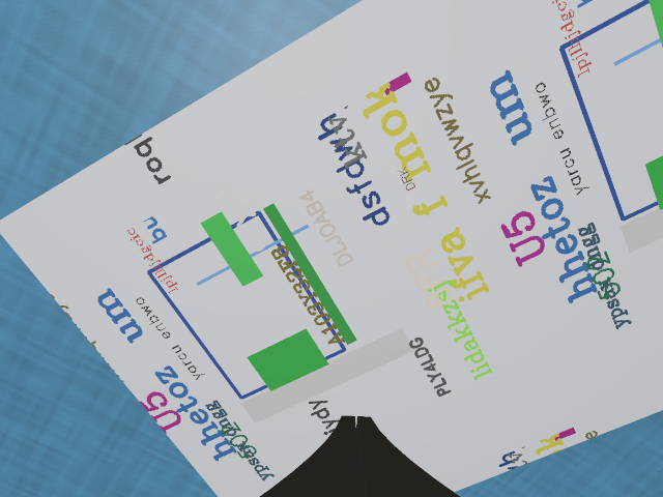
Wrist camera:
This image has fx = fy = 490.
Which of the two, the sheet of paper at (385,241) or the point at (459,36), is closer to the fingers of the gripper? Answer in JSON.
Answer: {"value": "sheet of paper"}
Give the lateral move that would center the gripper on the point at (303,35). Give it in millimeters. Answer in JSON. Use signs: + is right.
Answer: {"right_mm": -17}
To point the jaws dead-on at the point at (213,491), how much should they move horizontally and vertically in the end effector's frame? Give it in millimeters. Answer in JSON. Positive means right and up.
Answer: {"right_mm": -65, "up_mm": -92}
